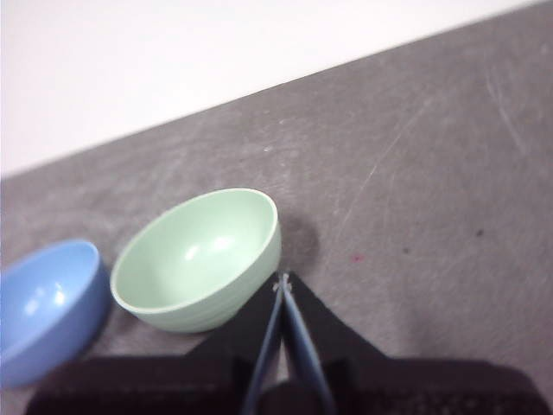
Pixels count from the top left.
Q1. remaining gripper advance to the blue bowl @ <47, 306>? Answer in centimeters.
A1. 20.5

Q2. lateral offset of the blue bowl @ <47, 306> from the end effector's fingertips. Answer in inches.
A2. 9.0 to the left

